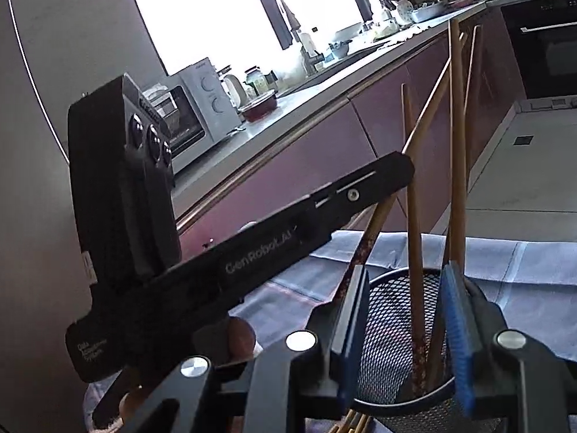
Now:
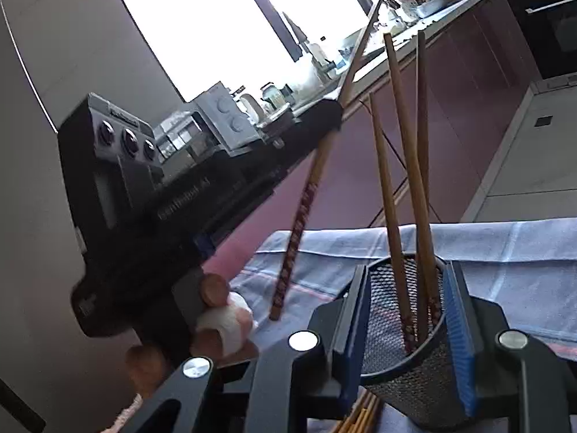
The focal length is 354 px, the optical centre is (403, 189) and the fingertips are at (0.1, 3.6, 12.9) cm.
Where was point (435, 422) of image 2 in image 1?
out of view
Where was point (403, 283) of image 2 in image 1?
[419, 305]
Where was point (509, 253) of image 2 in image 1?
[514, 273]
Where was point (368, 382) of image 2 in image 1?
[369, 411]
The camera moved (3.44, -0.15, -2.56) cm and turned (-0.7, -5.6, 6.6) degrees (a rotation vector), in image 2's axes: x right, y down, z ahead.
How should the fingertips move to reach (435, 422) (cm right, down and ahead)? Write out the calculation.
Same point in image 1: out of view, so can't triangulate
Depth by eye ≈ 19.3 cm
Right of the camera ≈ 2.1 cm
Down from the camera ≈ 15.1 cm
From the fingertips = (right, down, depth) - fingertips = (2.1, 15.1, 19.3) - (0.1, 3.6, 12.9) = (2.0, 11.5, 6.4) cm
Between the fingers? no
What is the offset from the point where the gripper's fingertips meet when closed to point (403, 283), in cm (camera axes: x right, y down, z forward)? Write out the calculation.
Same point in image 1: (419, 305)
Lens distortion: small
Without the rotation = (419, 305) rotated by (0.7, 5.6, -6.6) degrees = (467, 297)
Disparity in x = 467 - 403 = 64 px
Pixels from centre = 467 - 403 = 64 px
Depth = (focal length × move right - pixels from centre × move ahead) / disparity = (354 × 3.44 - 64 × (-2.56)) / 64 = (1217.76 - (-163.84)) / 64 = 1381.6 / 64 = 21.6 cm
Right of the camera = (x - centre x) × depth / focal length = (403 - 403) × 21.6 / 354 = 0.0 cm
Down from the camera = (y - centre y) × depth / focal length = (283 - 189) × 21.6 / 354 = 5.7 cm
From the fingertips = (right, down, depth) - fingertips = (0.0, 5.7, 21.6) - (0.1, 3.6, 12.9) = (-0.1, 2.1, 8.7) cm
Between the fingers? no
